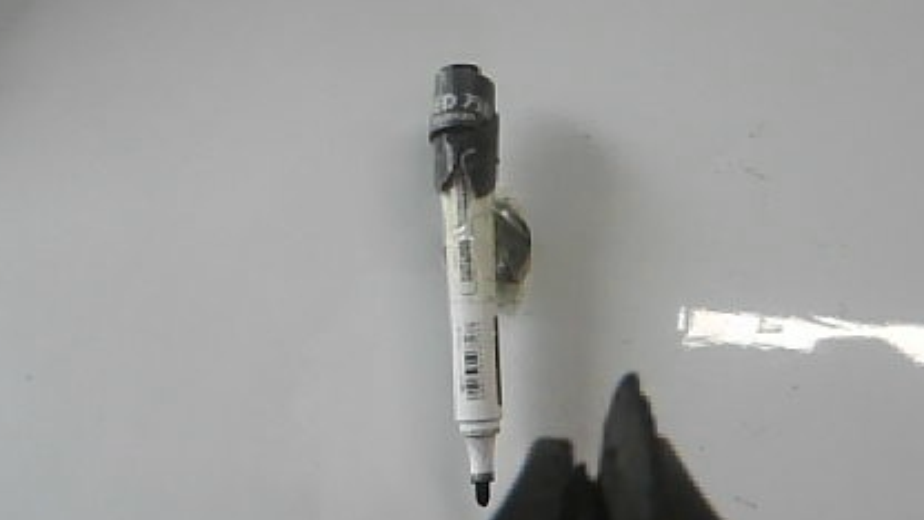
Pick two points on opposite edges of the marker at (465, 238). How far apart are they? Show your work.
Actual span ≈ 12.8 cm
Edges: (463, 65), (469, 469)
Span in the image = √((469 − 463)² + (469 − 65)²) = 404 px
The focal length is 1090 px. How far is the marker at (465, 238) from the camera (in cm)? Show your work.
Distance from the camera = focal length × actual span ÷ span in the image = 1090 × 12.8 ÷ 404 = 34.5 cm
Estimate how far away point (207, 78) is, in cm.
36.9
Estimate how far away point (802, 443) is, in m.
0.351
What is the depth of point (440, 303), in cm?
35.7
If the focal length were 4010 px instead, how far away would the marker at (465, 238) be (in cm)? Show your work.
Distance from the camera = focal length × actual span ÷ span in the image = 4010 × 12.8 ÷ 404 = 127.0 cm
